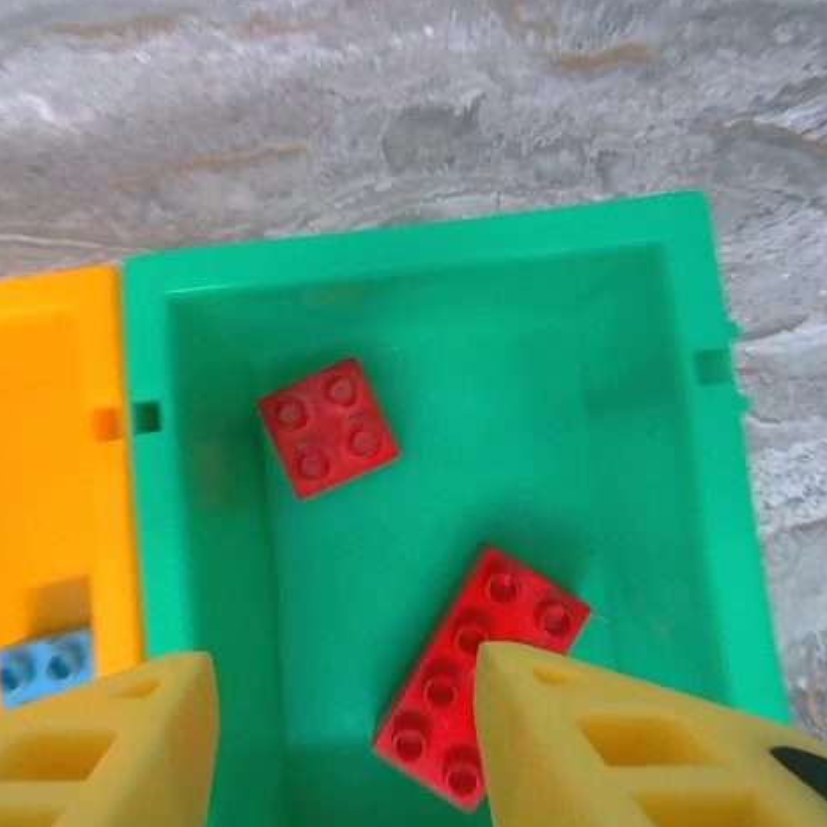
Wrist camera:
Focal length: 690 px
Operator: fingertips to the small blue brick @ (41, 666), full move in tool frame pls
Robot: Left: 8.7 cm, down: 7.9 cm, forward: 8.2 cm
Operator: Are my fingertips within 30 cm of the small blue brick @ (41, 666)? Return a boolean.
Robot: True
